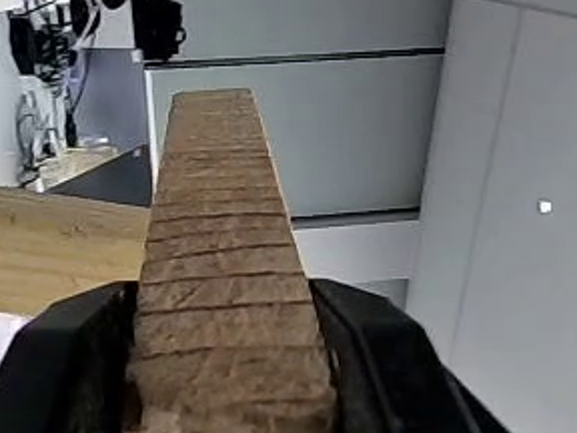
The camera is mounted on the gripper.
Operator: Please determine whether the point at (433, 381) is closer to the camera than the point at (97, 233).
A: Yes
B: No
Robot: A
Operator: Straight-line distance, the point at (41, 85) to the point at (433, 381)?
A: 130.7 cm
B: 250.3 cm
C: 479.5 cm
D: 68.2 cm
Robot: A
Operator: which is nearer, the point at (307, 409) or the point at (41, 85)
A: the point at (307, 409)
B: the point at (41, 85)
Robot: A
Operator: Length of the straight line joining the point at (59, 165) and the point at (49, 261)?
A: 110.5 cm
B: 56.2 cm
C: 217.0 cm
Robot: A
